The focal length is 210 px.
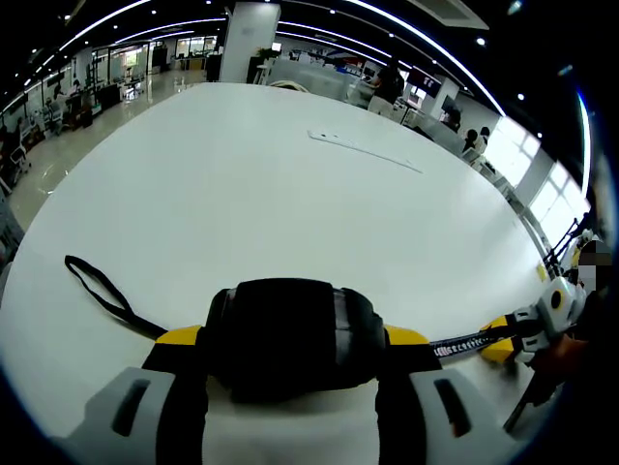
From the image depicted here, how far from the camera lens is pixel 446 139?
1.28m

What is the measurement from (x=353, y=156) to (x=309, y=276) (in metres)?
0.28

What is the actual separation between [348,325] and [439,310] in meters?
0.18

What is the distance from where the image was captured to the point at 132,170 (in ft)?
0.65

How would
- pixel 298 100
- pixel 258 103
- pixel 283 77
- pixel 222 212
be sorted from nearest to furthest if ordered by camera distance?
pixel 222 212
pixel 258 103
pixel 298 100
pixel 283 77

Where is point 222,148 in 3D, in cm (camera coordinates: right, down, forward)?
(-11.8, -13.3, 27.2)

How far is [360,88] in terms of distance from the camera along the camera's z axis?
2.36 m

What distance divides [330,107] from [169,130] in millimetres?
573

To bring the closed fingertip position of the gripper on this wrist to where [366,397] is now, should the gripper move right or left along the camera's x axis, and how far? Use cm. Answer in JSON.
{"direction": "right", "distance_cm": 4.5}

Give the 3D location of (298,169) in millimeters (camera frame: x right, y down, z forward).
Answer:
(-4, -95, 277)

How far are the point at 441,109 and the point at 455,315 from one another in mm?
4070

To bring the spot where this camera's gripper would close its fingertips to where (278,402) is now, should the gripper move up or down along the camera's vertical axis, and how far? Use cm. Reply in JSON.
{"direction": "down", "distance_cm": 5.0}

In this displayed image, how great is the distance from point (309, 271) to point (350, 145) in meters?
0.33

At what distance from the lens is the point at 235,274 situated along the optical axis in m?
0.15

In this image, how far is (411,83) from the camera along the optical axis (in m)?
2.24

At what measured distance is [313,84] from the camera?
0.90 metres

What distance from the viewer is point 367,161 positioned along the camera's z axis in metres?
0.36

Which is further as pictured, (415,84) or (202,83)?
(415,84)

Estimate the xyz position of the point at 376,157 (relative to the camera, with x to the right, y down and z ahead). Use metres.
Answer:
(0.164, -0.172, 0.398)

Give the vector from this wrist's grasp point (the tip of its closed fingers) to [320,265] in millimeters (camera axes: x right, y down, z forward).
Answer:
(14, -33, 65)

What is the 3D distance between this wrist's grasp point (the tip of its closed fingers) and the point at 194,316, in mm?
80

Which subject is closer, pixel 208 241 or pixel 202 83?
pixel 208 241

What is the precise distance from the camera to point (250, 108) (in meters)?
0.43

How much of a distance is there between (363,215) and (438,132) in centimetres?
173.8

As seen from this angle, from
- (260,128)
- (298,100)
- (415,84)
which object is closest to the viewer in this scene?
(260,128)

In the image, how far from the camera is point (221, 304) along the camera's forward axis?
80mm

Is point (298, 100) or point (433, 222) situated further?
point (298, 100)
